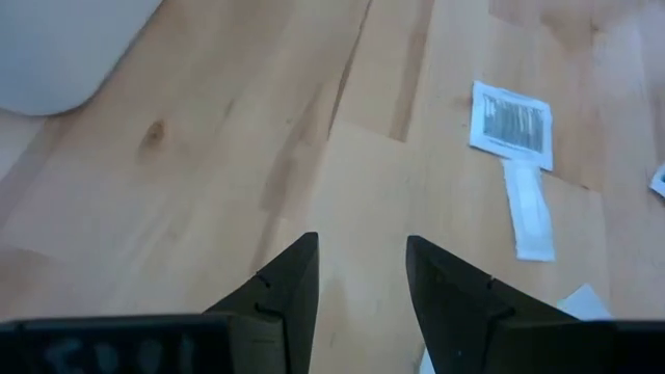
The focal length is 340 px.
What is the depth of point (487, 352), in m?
0.061
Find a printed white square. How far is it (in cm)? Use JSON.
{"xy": [511, 117], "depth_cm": 21.6}
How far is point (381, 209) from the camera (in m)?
0.176
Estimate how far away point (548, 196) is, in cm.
20.0
